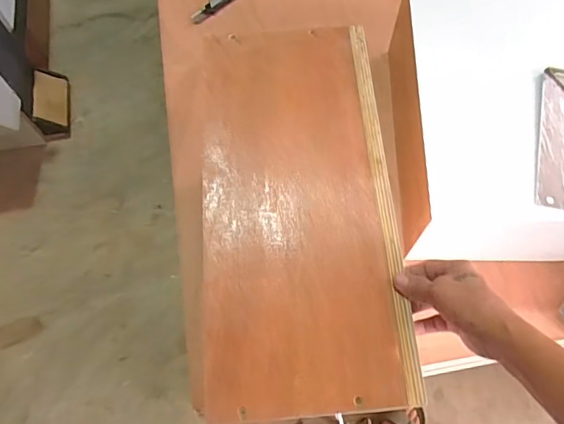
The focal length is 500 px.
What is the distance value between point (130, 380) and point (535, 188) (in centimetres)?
105.8

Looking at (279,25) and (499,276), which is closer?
(499,276)

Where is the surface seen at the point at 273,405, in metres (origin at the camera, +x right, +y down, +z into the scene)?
(-0.008, 0.192, 0.496)

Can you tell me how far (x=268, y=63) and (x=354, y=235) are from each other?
25.9 centimetres

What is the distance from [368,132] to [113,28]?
136.1 centimetres

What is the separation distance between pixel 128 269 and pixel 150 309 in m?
0.137

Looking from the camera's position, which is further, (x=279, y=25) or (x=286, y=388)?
(x=279, y=25)

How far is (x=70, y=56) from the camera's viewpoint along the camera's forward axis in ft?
5.223

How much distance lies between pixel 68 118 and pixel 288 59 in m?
1.074

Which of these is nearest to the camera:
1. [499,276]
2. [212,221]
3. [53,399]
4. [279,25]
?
[212,221]

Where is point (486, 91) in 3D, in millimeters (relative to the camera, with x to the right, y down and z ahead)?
(336, -196, 800)

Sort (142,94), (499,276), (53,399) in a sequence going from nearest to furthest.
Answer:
1. (499,276)
2. (53,399)
3. (142,94)

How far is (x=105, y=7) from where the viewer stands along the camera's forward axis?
170.2cm

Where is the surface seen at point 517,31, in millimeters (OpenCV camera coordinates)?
(409, -312, 842)

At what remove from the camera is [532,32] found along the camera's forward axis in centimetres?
83.7

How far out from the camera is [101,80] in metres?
1.556

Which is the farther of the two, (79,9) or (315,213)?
(79,9)

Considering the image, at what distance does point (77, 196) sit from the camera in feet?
4.848

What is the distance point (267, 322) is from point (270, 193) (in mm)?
147

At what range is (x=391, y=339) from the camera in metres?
0.512

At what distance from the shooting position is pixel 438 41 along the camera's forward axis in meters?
0.846

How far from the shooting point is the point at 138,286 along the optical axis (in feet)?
4.554

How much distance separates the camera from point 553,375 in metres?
0.402
